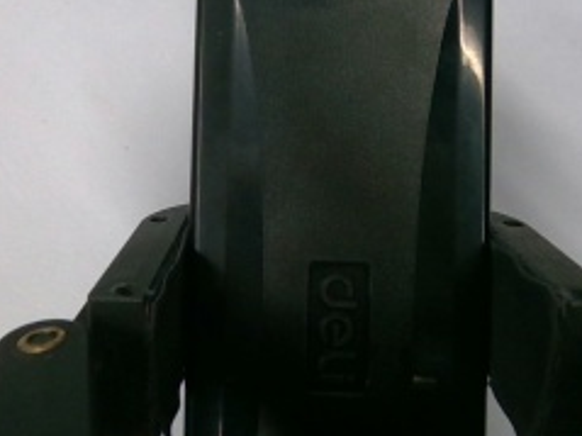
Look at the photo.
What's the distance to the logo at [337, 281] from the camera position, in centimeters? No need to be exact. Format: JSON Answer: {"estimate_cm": 8}
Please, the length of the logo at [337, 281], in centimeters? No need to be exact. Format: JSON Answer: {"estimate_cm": 2}
